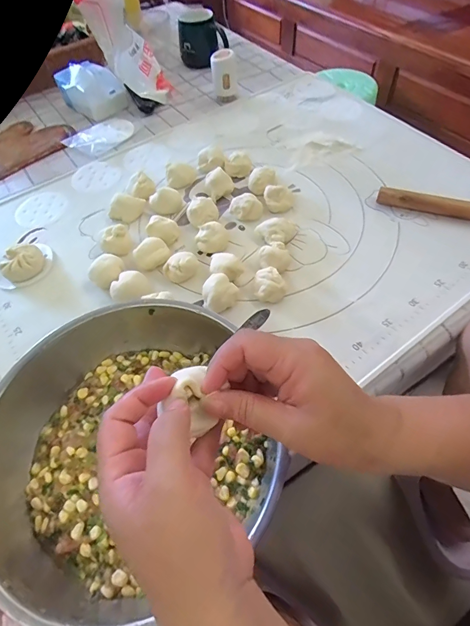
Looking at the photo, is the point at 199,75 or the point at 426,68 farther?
the point at 426,68

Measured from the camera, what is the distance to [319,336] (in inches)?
17.09

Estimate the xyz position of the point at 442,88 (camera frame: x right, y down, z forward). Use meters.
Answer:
(0.669, -0.723, 1.153)

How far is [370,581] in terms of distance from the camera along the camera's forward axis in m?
0.668

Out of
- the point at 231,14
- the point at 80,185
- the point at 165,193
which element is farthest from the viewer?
the point at 231,14

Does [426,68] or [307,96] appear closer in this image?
[307,96]

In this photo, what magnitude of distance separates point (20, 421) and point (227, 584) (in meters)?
0.352

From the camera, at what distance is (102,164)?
657 mm

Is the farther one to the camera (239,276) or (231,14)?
(231,14)

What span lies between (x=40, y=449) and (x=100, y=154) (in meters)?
0.541

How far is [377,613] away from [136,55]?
1.164 metres

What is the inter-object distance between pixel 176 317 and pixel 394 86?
1.356 metres

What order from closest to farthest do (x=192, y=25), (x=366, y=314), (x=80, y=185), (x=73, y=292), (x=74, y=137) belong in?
1. (x=366, y=314)
2. (x=73, y=292)
3. (x=80, y=185)
4. (x=74, y=137)
5. (x=192, y=25)

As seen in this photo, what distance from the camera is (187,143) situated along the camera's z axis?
2.216 feet

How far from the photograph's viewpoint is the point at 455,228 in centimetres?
52.0

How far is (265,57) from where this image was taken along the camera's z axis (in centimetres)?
86.6

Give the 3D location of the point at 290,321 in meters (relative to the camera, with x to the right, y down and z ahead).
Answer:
(0.070, 0.011, 0.451)

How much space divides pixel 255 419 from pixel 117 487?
0.084 metres

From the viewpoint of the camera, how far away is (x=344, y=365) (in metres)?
0.413

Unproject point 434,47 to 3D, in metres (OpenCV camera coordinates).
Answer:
(0.619, -0.822, 1.110)

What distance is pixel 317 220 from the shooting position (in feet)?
1.797

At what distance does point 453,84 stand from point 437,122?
12.0 centimetres

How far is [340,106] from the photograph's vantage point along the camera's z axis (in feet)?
2.407
